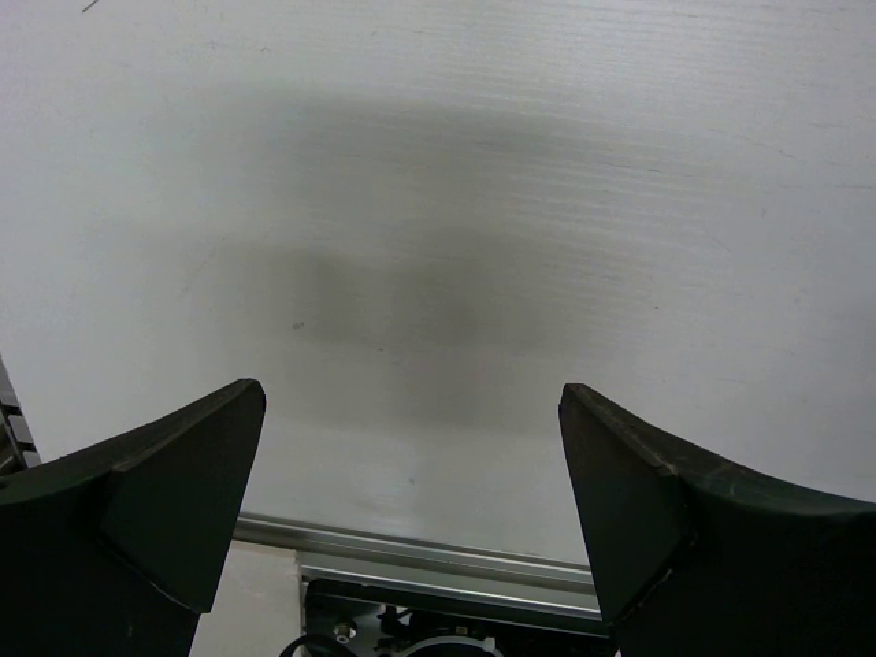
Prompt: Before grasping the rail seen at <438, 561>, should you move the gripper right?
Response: Yep

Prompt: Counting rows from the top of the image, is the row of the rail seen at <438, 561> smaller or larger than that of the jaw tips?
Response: Larger

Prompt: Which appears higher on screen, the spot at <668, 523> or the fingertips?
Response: The fingertips

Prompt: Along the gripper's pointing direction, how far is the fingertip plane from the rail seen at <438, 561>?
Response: 16 mm

